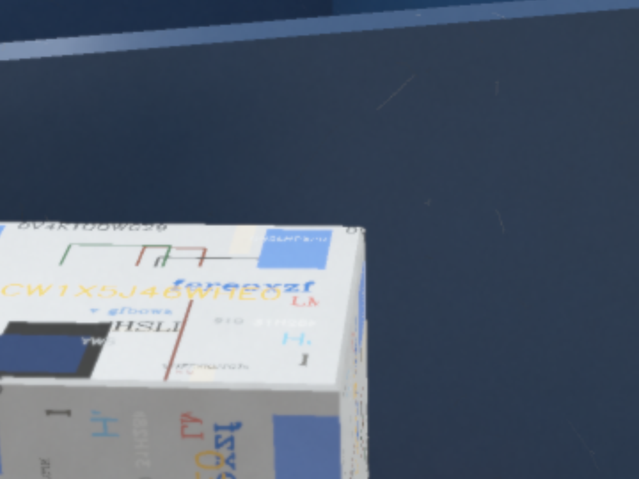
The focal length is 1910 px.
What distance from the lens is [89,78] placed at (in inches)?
15.78

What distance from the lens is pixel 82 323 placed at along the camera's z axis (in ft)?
1.047

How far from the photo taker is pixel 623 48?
1.383ft

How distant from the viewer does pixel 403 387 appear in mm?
445

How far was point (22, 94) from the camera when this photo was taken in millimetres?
399

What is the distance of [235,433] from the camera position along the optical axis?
30.2 cm

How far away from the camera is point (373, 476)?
45.3 centimetres

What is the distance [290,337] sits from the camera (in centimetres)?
31.3
